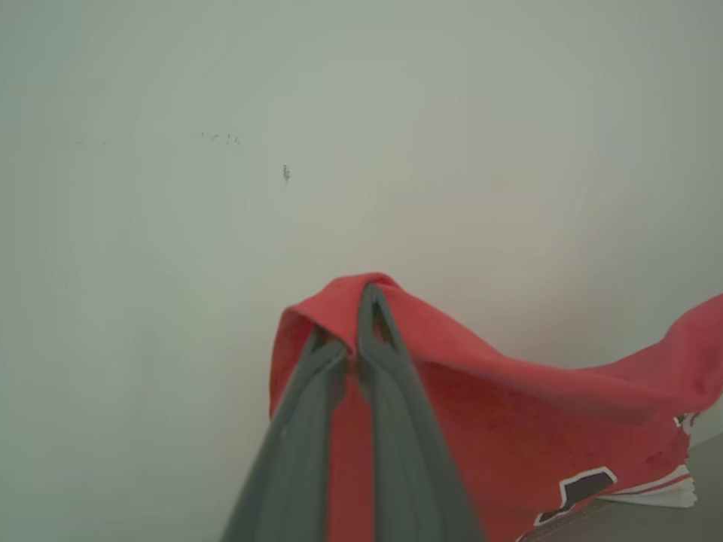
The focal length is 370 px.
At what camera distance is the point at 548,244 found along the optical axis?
323 millimetres

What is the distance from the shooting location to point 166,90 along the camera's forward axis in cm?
18.6

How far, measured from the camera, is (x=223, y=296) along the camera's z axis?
22.6cm

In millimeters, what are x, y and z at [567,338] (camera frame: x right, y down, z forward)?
(208, 68, 372)

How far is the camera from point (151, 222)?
0.653ft

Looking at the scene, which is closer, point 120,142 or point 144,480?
point 120,142

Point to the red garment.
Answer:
(541, 406)

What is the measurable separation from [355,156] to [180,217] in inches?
4.39

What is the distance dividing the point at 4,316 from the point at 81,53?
142 mm

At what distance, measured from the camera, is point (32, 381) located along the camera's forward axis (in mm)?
195

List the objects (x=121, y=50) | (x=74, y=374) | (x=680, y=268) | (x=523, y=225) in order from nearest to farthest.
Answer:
1. (x=121, y=50)
2. (x=74, y=374)
3. (x=523, y=225)
4. (x=680, y=268)

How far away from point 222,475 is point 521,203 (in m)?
0.31

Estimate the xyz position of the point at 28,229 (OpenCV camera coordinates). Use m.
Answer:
(-0.170, -0.022, 0.177)

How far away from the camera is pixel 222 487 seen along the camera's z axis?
26.4 centimetres

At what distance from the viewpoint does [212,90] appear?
0.637ft

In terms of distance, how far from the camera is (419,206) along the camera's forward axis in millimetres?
262

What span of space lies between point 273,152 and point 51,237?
126 mm

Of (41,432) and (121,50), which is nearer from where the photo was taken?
(121,50)
